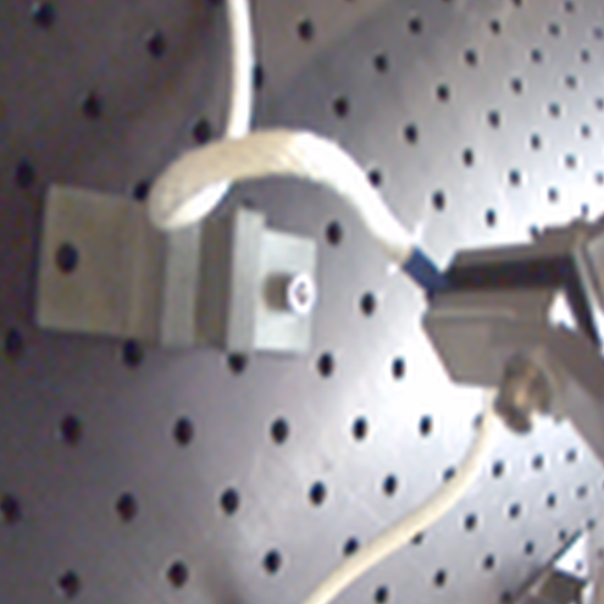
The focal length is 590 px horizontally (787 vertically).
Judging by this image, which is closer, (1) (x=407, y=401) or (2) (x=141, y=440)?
(2) (x=141, y=440)

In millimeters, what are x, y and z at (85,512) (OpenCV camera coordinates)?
(-63, 46, 157)

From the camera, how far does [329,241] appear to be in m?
0.220

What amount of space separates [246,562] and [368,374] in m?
0.068

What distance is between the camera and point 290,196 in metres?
0.193

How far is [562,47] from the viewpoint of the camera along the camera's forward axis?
0.937 ft

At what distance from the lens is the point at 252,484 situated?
0.187 m

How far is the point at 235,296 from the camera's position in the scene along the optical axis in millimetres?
152

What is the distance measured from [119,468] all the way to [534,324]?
0.119m

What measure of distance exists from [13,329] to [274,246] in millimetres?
83

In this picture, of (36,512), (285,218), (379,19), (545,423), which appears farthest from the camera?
(545,423)

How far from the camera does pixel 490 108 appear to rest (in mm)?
250

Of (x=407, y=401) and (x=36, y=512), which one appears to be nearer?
(x=36, y=512)

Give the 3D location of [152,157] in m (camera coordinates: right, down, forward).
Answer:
(-0.044, -0.032, 0.166)

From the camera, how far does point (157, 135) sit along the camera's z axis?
0.167 m

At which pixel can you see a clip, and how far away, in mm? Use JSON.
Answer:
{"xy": [174, 268], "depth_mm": 142}

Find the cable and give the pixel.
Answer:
[252, 174]

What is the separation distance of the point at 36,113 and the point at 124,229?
3.6 cm

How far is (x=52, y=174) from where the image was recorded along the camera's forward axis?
0.150m
